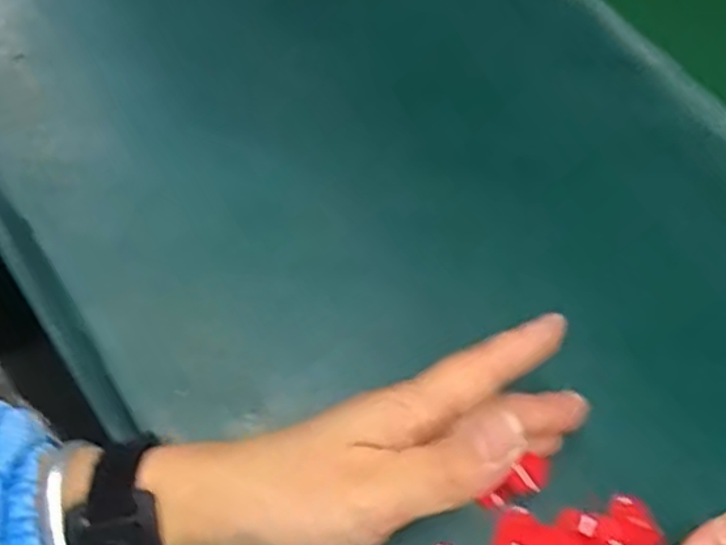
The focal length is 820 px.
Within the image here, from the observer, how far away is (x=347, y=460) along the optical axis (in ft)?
0.926

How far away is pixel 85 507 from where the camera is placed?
0.291 meters

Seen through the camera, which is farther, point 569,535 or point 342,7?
point 342,7

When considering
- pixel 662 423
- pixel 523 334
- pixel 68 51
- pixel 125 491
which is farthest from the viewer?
pixel 68 51

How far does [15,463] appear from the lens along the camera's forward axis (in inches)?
11.65

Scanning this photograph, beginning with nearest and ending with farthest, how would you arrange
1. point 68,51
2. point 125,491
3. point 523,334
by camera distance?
point 125,491 < point 523,334 < point 68,51

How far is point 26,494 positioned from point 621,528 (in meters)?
0.247

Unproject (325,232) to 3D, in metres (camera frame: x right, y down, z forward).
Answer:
(-0.020, -0.021, 0.429)

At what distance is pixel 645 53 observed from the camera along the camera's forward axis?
47.0 centimetres

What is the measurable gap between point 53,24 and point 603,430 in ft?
1.231

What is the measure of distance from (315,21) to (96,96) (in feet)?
0.455

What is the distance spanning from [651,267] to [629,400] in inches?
2.66

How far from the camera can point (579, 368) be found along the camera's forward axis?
1.346 feet

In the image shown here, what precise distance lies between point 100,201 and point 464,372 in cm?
22.2

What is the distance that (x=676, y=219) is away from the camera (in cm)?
43.2

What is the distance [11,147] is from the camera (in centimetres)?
43.8

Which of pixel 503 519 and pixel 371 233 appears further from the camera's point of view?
pixel 371 233

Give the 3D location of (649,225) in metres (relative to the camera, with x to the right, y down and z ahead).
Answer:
(0.141, -0.023, 0.431)

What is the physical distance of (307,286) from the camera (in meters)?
0.416

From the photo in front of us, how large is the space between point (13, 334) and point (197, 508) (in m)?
0.823

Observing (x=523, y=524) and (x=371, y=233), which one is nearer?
(x=523, y=524)

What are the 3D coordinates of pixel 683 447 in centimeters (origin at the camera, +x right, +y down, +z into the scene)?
(14.6, 8.0, 39.8)

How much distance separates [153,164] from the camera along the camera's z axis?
0.446 m
